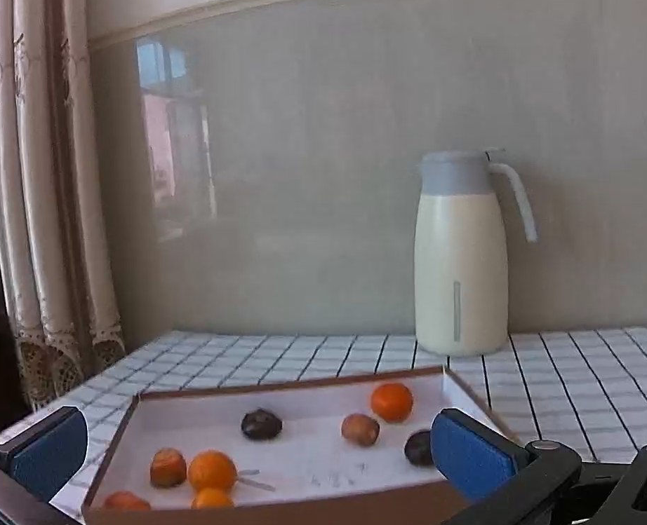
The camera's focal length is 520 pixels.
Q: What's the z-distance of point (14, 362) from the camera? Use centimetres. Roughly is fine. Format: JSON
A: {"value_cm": 84}
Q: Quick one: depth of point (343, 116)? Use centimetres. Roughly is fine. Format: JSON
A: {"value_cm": 79}
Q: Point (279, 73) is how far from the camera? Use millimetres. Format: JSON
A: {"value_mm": 805}
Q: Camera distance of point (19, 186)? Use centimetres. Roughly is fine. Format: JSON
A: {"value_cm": 77}
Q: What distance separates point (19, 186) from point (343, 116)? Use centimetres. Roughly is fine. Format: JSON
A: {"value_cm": 55}
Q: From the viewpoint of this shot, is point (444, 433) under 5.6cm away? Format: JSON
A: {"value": false}
